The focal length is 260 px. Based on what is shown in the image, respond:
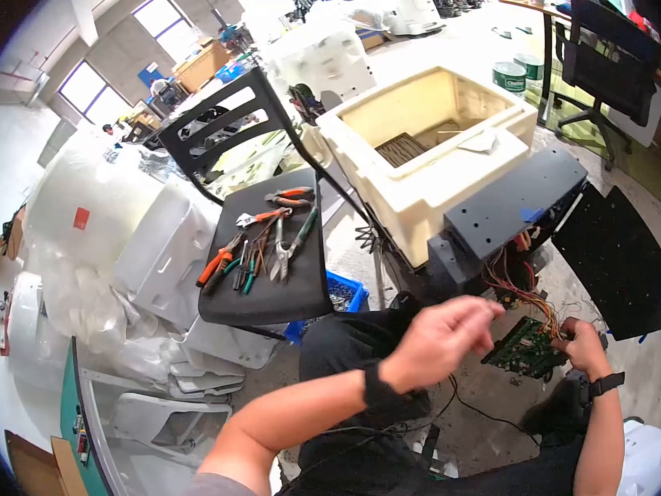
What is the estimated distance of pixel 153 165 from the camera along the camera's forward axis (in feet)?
2.342

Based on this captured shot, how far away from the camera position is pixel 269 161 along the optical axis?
94.3cm

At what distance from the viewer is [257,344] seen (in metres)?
0.904

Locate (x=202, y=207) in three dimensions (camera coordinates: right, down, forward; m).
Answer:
(-0.406, -0.133, 0.729)

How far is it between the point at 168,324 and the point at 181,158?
60.3 centimetres

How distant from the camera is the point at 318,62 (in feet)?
3.382

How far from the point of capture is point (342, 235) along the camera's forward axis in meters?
1.101

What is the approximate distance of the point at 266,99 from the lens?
1.592 feet

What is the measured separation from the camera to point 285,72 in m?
1.051

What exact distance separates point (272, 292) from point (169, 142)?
20.14 inches

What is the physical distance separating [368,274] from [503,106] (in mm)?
757

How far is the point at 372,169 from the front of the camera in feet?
1.307

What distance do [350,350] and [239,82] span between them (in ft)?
1.975

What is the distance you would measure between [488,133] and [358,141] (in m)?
0.234

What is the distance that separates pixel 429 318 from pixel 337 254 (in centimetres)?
85.4

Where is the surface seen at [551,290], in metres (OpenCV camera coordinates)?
(0.795, 0.141, 0.652)

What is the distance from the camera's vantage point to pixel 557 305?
2.004 feet

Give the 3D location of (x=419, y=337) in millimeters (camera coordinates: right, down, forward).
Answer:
(86, 85, 224)
